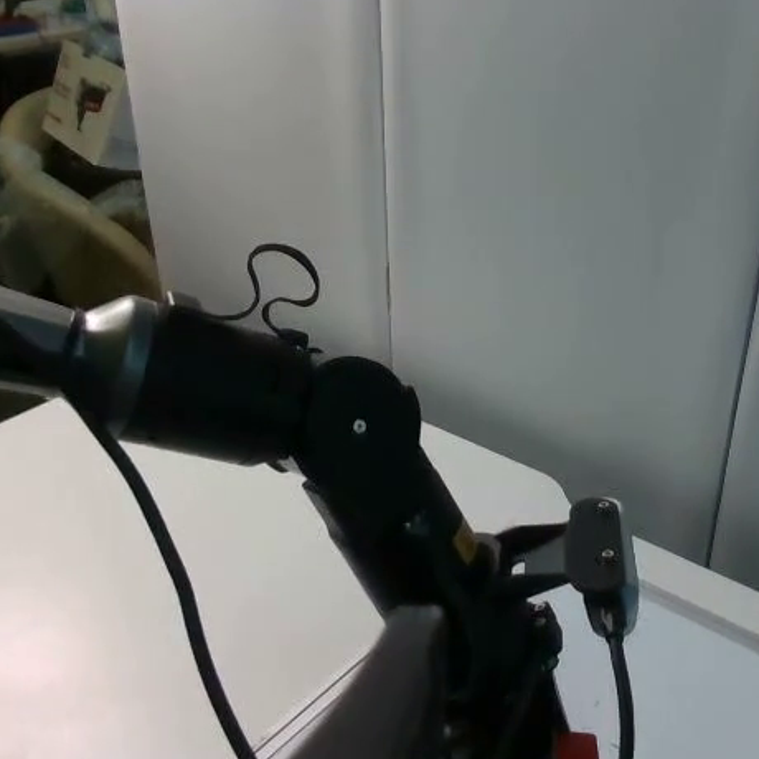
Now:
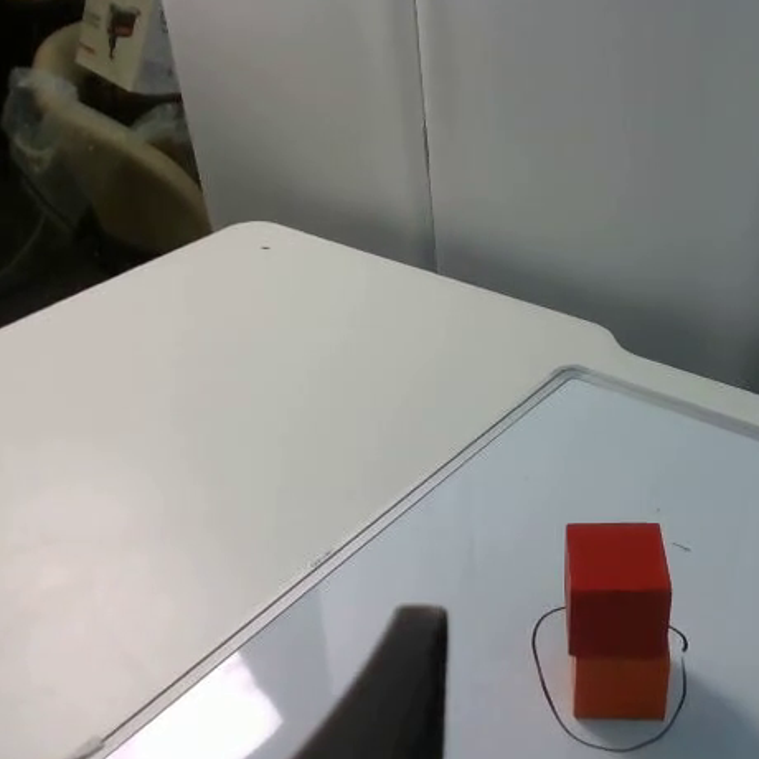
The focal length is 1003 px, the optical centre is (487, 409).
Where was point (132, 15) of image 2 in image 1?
[103, 91]
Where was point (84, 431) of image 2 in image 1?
[24, 577]
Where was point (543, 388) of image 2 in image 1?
hidden
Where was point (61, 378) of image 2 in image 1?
[4, 513]
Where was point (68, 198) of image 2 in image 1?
[25, 265]
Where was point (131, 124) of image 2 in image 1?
[93, 198]
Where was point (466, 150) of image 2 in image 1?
[427, 291]
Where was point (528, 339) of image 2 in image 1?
[480, 487]
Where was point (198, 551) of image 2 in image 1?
[133, 728]
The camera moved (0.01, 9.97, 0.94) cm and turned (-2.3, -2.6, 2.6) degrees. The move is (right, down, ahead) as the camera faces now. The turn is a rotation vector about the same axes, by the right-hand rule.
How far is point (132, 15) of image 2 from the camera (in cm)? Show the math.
Match in image 1: (103, 91)
Lens distortion: small
Corrected for the turn = (103, 91) rotated by (2.3, 2.6, -2.6) degrees = (135, 69)
Shift in y = 69 - 15 = 54 px
Pixels from centre = 69 - 409 = -340 px
Depth = (focal length · move down - pixels from centre · move ahead) / shift = (1003 · 9.97 - (-340) · 0.94) / 54 = (9999.91 - (-319.6)) / 54 = 10319.51 / 54 = 191.1 cm
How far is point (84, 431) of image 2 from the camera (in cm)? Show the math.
Match in image 1: (24, 577)
Lens distortion: small
Corrected for the turn = (24, 577) rotated by (2.3, 2.6, -2.6) degrees = (88, 552)
Shift in y = 552 - 431 = 121 px
Pixels from centre = 552 - 409 = 143 px
Depth = (focal length · move down - pixels from centre · move ahead) / shift = (1003 · 9.97 - 143 · 0.94) / 121 = (9999.91 - 134.42) / 121 = 9865.49 / 121 = 81.5 cm
